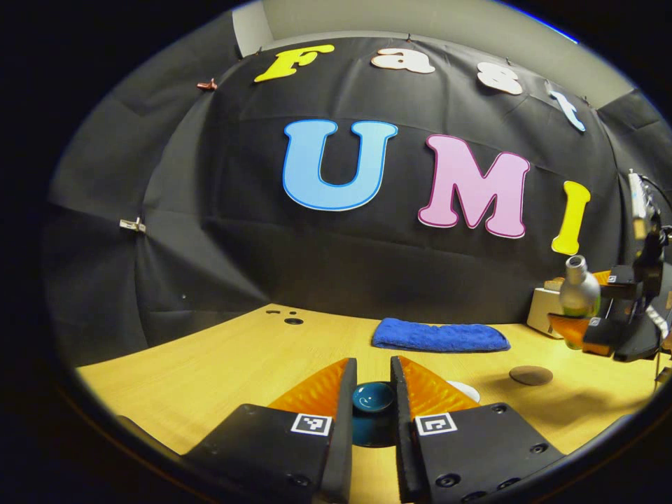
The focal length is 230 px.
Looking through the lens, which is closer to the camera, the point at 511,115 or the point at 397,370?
the point at 397,370

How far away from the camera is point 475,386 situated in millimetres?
251

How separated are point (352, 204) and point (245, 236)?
1.161 feet

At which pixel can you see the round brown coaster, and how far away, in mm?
[530,374], 229 mm

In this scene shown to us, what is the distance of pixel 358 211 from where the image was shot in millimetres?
602

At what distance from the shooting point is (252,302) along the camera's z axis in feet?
2.369

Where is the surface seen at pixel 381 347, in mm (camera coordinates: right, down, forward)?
(96, 250, 458)

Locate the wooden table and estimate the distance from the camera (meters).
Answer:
(227, 364), 0.295 meters

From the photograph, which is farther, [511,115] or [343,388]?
[511,115]

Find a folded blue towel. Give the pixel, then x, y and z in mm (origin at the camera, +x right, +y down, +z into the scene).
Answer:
(440, 336), at (253, 242, 469)

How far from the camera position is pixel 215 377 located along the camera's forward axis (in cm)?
24.5

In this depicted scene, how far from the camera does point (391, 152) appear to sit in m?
0.565

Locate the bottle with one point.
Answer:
[579,294]

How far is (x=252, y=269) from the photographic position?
691 mm

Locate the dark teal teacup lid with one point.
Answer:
(373,400)

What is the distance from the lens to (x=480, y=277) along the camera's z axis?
22.46 inches

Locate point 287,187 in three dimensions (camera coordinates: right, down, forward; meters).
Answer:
(-0.146, -0.208, 0.610)

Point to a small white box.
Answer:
(544, 313)

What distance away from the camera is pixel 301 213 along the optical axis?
628 mm

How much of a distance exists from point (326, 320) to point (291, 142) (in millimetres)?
618

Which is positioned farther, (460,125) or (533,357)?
(460,125)

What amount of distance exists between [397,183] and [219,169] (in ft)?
1.924

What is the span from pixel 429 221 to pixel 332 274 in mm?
329
